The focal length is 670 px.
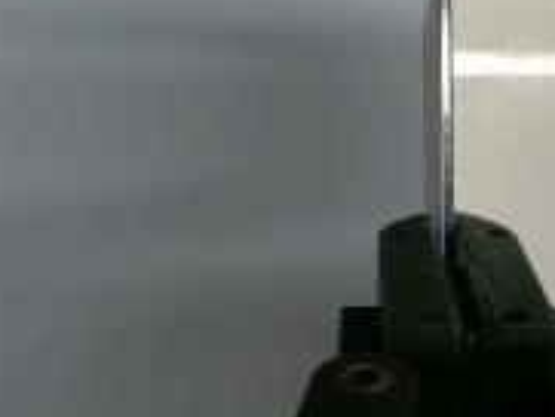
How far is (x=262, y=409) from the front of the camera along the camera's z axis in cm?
19.9

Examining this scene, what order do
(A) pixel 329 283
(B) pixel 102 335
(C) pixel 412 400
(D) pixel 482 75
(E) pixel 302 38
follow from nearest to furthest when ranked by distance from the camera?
(C) pixel 412 400
(D) pixel 482 75
(B) pixel 102 335
(A) pixel 329 283
(E) pixel 302 38

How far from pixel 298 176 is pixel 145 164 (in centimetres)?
5.1

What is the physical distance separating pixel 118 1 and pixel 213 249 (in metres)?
0.089

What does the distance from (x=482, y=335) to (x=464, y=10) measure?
0.354 ft

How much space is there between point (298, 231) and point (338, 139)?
0.136 feet

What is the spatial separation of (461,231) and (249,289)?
11.9 centimetres

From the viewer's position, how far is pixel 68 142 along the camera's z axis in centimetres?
20.7

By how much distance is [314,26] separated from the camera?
25.9 centimetres

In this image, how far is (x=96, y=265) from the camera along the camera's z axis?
19.7cm

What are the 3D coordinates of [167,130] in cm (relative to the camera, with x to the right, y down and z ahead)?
(-3.4, -2.5, 22.1)

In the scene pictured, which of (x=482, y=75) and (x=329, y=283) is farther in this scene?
(x=329, y=283)

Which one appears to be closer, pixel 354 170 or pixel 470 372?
pixel 470 372

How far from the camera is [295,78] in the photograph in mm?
248

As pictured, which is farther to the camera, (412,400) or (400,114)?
(400,114)

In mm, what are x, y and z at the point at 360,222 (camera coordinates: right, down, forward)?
(30, 5, 236)

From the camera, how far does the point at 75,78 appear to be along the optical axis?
0.216 meters

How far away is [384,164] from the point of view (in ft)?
0.818

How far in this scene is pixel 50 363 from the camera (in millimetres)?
184

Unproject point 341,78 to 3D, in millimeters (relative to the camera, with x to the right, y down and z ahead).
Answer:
(25, -50, 256)

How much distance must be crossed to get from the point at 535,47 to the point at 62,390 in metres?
0.151

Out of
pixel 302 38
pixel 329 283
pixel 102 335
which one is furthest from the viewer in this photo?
pixel 302 38

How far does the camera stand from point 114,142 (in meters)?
0.213
